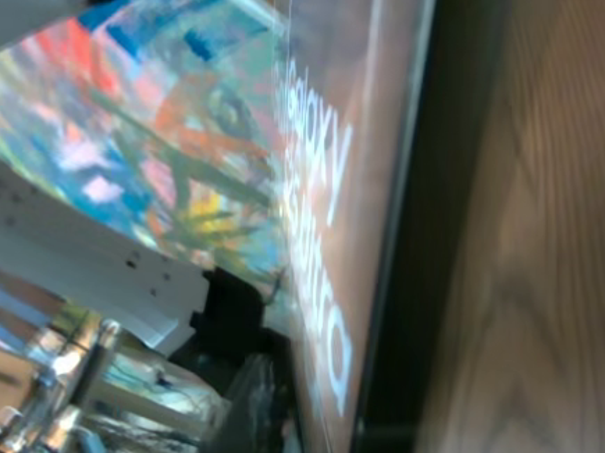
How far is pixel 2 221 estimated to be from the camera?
0.300m

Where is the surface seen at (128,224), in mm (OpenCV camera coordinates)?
(-570, -7, 1456)

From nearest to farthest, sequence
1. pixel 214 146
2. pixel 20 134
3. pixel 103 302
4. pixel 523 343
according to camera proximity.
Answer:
pixel 523 343 < pixel 103 302 < pixel 214 146 < pixel 20 134

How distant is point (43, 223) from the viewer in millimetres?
318

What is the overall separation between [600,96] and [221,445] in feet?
1.330

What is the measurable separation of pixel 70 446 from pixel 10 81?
104.3 centimetres

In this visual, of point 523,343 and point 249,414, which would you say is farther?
point 523,343

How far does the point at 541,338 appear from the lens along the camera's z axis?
0.985 ft

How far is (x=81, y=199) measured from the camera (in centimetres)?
139.9

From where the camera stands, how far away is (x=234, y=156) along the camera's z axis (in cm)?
109.6

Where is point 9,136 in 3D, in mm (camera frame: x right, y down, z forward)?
(-827, -253, 1228)

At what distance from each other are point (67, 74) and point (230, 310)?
2.888 ft

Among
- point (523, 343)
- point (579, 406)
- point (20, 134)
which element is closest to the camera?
point (579, 406)

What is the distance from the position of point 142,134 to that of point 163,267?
2.740 ft

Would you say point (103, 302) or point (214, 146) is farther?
point (214, 146)

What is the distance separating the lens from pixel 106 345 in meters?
1.518

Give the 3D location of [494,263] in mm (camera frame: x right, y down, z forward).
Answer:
(151, 29, 362)

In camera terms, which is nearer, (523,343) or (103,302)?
(523,343)

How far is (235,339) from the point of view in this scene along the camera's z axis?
37.7 cm

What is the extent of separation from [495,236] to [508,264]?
0.031m

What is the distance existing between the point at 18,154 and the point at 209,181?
1.957 ft

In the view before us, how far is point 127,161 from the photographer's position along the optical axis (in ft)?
3.939

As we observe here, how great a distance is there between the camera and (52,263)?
1.034 ft
